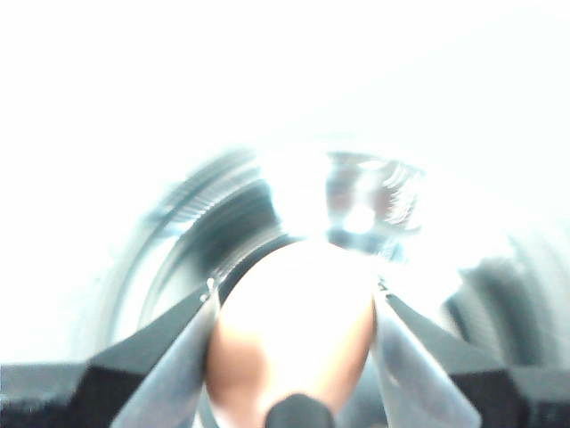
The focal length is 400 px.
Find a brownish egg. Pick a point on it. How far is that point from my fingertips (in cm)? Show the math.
Where the fingertips would meet: at (291, 290), depth ~ 13.4 cm
Brownish egg: at (294, 330), depth ~ 10.5 cm
Forward = object depth - fingertip depth = 10.5 - 13.4 = -2.9 cm
Right of the fingertips ~ 0.1 cm
Down from the fingertips ~ 0.5 cm
Total distance = sqrt(forward**2 + right**2 + down**2) = sqrt((-2.9)**2 + 0.1**2 + 0.5**2) = 2.9 cm
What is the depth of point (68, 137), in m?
0.404
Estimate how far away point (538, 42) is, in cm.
40.6
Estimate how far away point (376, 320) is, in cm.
12.9
